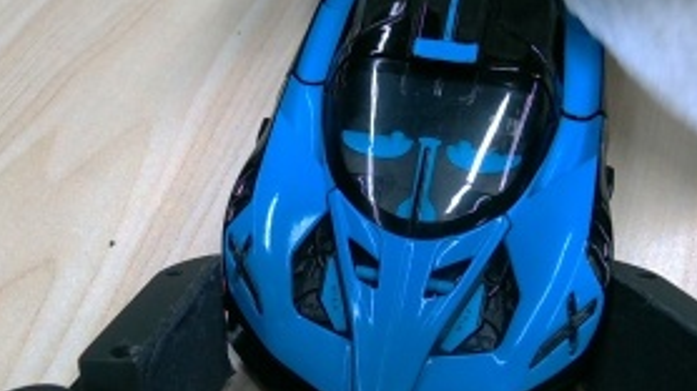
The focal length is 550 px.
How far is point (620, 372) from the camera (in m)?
0.079
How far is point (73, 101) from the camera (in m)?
0.143
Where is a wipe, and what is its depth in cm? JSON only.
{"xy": [695, 18], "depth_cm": 10.2}
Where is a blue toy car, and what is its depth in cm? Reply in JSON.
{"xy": [417, 224], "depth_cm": 8.3}
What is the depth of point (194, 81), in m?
0.144
